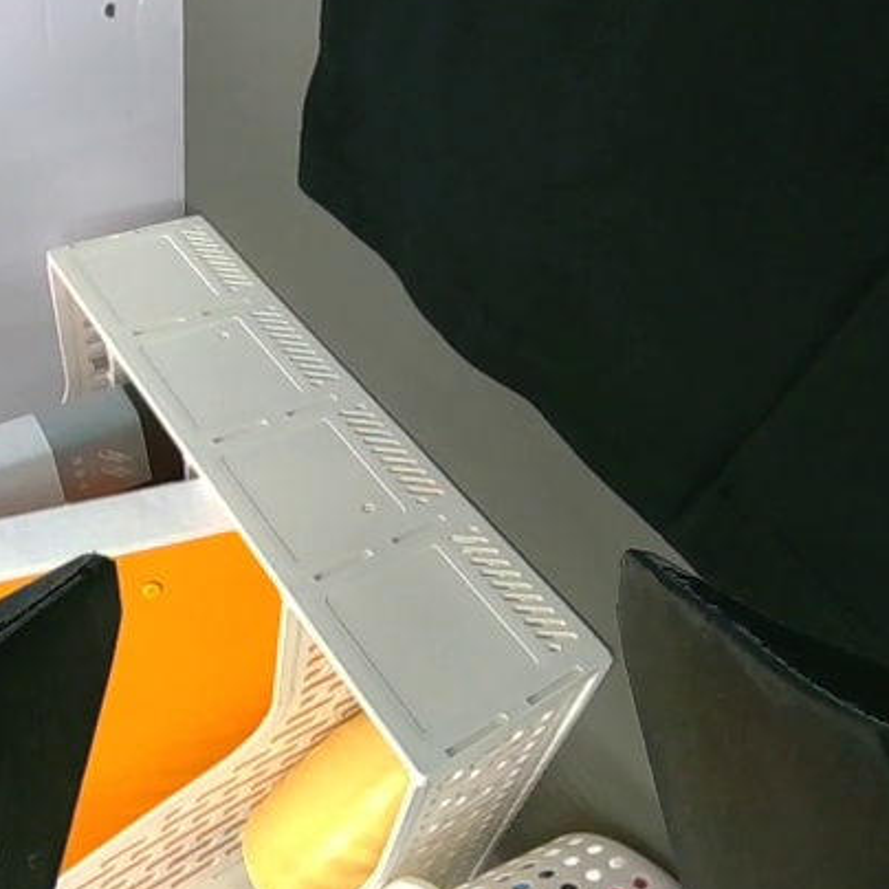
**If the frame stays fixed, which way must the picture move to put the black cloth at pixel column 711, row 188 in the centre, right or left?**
left

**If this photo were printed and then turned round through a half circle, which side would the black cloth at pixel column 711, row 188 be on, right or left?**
left

